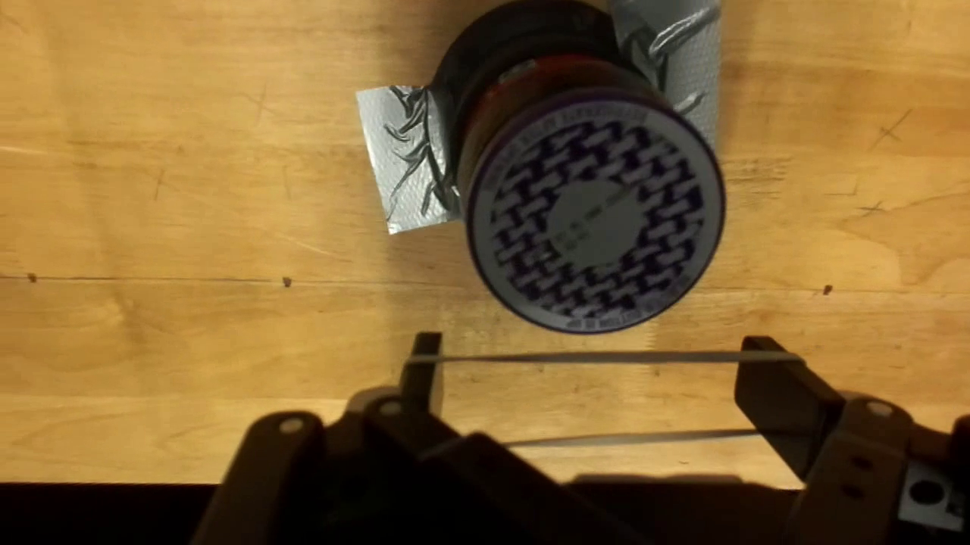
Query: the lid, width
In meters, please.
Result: 0.064
